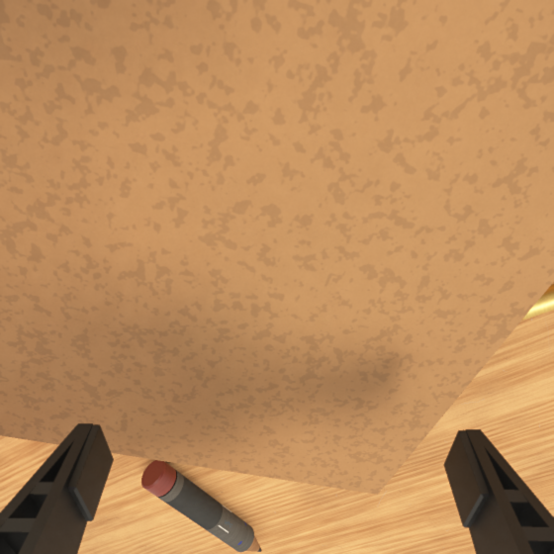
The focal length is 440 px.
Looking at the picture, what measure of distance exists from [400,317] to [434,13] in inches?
2.80

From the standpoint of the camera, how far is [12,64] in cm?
8.2

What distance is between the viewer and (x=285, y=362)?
129mm

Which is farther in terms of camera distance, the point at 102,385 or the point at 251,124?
the point at 102,385

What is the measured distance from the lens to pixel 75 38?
0.08 m

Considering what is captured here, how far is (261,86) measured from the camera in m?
0.08

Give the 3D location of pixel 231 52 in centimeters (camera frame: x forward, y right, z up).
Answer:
(8.0, -0.8, 4.1)

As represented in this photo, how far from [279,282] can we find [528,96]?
0.217 ft

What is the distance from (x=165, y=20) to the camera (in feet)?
0.25

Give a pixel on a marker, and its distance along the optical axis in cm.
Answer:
(198, 507), 26.6 cm

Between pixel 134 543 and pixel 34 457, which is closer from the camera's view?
pixel 34 457

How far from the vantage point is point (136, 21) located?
0.08 metres

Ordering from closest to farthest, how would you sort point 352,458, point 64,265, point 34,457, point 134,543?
point 64,265, point 352,458, point 34,457, point 134,543

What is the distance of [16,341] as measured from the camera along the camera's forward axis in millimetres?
126

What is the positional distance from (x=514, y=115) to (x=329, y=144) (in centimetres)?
3.7

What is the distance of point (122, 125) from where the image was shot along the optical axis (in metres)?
0.09

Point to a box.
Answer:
[267, 222]

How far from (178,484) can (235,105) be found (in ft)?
0.78

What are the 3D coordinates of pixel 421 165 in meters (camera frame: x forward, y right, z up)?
(0.092, 0.031, 0.024)
